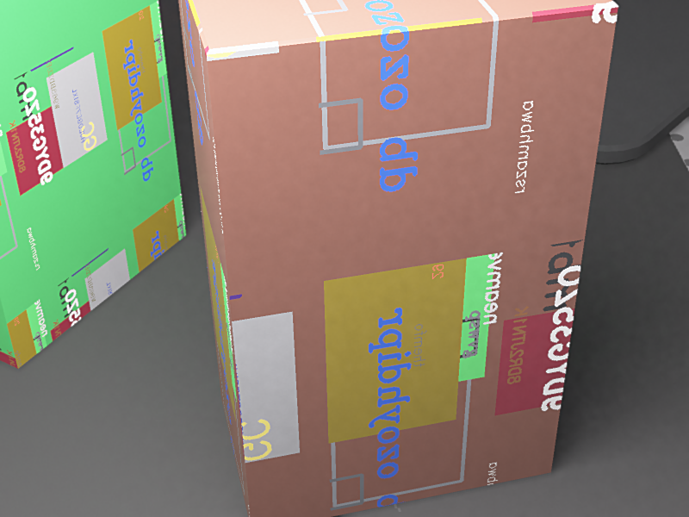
> Roughly how much farther back than point [454, 196] is point [223, 412]? Reply in plain English.
Looks like 9.7 centimetres.
> point [14, 322] further than 47 centimetres from cam
Write 1 for yes and 0 for no.
0
> Who is nearer to the camera, point [40, 189] or point [238, 409]? Reply in plain English.
Point [238, 409] is in front.
> Tell me: point [270, 152] or point [296, 513], which is nearer the camera? Reply in plain English.
It looks like point [270, 152] is nearer.
